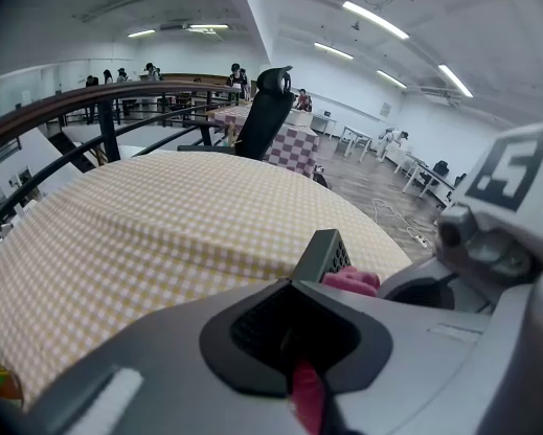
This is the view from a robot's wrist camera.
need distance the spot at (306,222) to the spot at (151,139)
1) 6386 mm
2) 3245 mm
2

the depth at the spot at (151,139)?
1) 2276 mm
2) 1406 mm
1

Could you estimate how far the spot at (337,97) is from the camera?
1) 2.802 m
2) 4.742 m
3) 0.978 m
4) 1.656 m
2

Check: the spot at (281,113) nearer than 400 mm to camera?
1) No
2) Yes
1

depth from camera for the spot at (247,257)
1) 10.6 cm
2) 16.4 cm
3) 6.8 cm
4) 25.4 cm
4

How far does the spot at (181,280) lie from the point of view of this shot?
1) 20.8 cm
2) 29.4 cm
1

